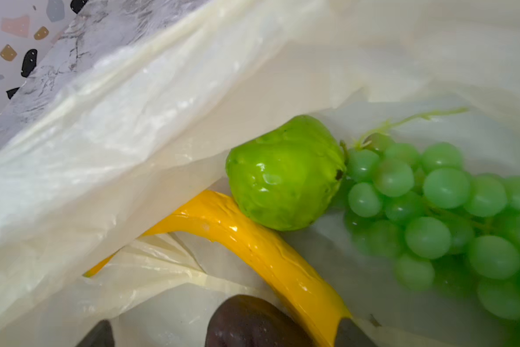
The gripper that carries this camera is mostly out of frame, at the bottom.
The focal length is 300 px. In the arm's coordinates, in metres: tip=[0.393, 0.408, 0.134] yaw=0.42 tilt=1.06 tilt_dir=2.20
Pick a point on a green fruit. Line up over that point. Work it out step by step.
Green fruit: pixel (285, 170)
Where the gripper would land: (270, 345)
Gap right in the picture: about 0.020 m
Gap up in the picture: about 0.076 m
Picture right, in the arm's axes = (cos(yaw), sin(yaw)) = (cos(0.42), sin(0.42)) = (0.913, 0.408)
Picture up, in the arm's axes = (-sin(yaw), cos(yaw)) = (-0.408, 0.913)
Move = gap right * picture right + gap up * picture up = 0.020 * (0.913, 0.408) + 0.076 * (-0.408, 0.913) = (-0.013, 0.078) m
Target = tip + move = (0.393, 0.408) + (-0.013, 0.078) = (0.380, 0.486) m
Length of the move = sqrt((-0.013)^2 + 0.078^2) = 0.079 m
Lined up before moving (within 0.02 m)? 0.079 >= 0.02, so no
